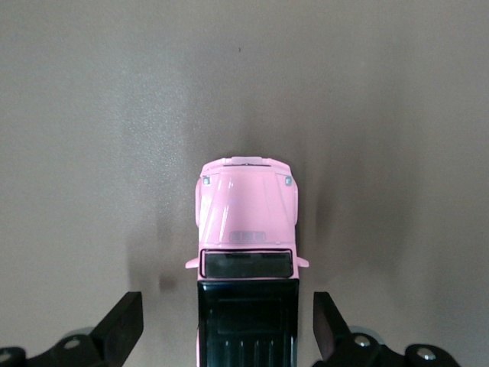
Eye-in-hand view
how far is the pink jeep toy near (248, 263) away from the gripper tips
Measure in centimeters. No need to be exact. Answer in a sentence. Answer: The distance from the fingertips to the pink jeep toy near (248, 263) is 4 cm.
